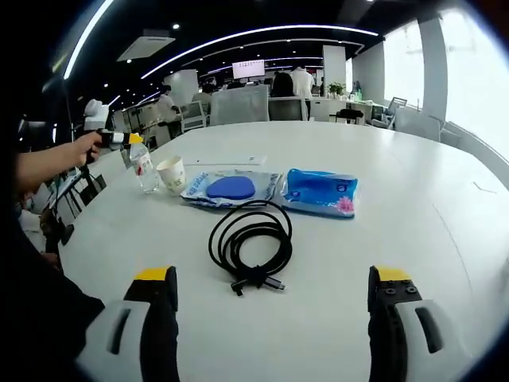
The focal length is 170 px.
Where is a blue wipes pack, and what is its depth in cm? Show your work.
Pixel: (320, 189)
Edge pixels: (313, 214), (318, 170)
Size in the image = √((318 − 313)² + (214 − 170)²) = 44 px
Real size ≈ 8.4 cm
Depth = focal length × real size / size in the image = 170 × 8.4 / 44 = 32.5 cm
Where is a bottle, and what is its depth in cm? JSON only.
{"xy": [144, 169], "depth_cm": 37.4}
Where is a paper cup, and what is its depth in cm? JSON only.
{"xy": [171, 173], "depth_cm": 35.2}
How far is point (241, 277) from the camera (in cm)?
20.4
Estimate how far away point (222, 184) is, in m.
0.38
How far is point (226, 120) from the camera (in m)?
1.21
